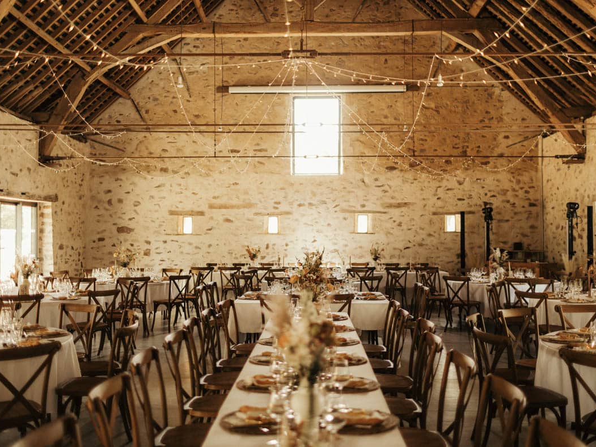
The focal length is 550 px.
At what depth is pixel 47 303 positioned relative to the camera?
6.54m

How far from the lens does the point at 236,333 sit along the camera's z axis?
5814mm

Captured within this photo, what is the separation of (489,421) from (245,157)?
10.3 meters

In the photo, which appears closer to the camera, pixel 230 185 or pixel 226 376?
pixel 226 376

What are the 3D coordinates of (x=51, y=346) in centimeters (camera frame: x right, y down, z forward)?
(-153, 76, 341)

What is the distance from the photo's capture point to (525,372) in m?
4.36

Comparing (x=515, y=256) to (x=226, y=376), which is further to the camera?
(x=515, y=256)

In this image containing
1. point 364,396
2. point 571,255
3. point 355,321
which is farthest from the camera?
point 571,255

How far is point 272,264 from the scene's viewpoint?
1251 cm

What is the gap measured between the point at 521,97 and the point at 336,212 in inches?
205

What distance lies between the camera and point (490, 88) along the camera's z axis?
13.3 metres

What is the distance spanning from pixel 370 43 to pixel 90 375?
11.1 m

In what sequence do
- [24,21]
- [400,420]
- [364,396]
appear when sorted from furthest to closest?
[24,21]
[400,420]
[364,396]

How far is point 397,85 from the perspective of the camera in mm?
13144

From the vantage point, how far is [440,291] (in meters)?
10.6

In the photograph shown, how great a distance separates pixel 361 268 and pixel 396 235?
2647 mm

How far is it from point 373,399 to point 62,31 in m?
9.02

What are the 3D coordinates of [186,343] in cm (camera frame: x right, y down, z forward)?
(-76, 82, 374)

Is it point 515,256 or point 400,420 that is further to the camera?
point 515,256

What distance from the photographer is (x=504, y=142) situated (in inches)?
521

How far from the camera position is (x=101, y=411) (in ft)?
7.48

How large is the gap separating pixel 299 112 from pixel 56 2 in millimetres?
6387

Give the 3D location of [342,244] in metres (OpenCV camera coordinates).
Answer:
(1.07, 0.50, 13.23)
